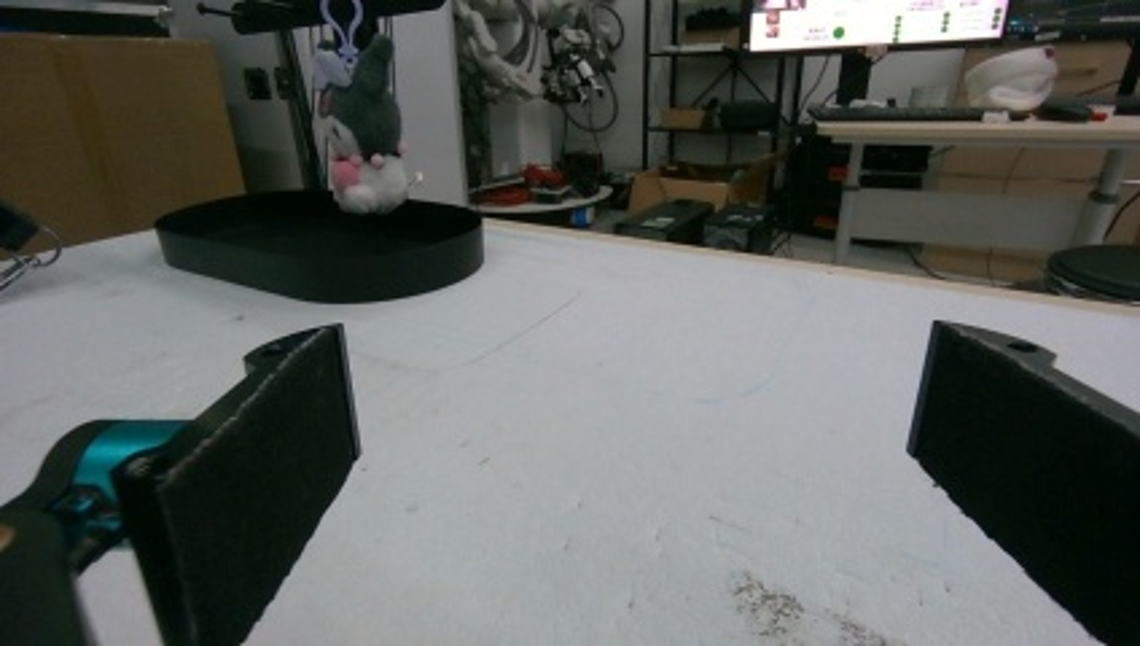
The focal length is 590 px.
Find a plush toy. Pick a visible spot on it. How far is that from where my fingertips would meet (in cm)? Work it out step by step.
Where the fingertips would meet: pixel (616, 356), depth ~ 11.2 cm
Plush toy: pixel (358, 111), depth ~ 42.7 cm
Forward = object depth - fingertip depth = 42.7 - 11.2 = 31.5 cm
Right of the fingertips ~ -16.4 cm
Down from the fingertips ~ -16.1 cm
Distance = sqrt(forward**2 + right**2 + down**2) = sqrt(31.5**2 + (-16.4)**2 + (-16.1)**2) = 39.0 cm
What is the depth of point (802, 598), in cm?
15.8
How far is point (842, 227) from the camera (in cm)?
169.8
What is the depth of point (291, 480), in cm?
7.5
